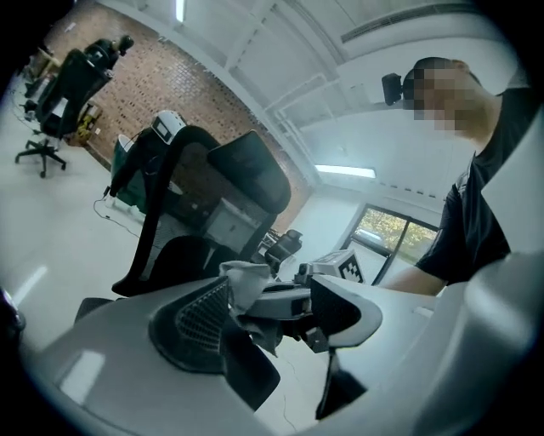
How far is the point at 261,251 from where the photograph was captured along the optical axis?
2.919 m

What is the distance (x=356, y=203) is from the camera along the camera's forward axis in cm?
244.8

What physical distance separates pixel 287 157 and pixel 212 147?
279.7 centimetres

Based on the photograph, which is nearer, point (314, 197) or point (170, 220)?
point (170, 220)

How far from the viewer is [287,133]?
2.433m

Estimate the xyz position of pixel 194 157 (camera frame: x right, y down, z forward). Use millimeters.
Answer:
(-202, -151, 283)

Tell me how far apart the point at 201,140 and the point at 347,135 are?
235.7cm

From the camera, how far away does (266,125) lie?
2257mm

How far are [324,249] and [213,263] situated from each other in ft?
7.927

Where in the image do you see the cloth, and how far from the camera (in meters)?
[245, 278], 0.144 meters

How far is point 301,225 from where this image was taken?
3.154m

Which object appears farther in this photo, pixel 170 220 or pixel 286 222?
pixel 286 222

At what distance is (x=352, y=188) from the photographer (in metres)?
2.622

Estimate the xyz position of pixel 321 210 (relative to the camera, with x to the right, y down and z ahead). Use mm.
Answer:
(1172, -141, 2971)

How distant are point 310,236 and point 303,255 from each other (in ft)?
1.548

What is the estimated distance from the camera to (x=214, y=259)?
436mm

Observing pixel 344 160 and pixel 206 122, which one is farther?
pixel 344 160

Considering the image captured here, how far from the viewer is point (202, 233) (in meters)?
0.372
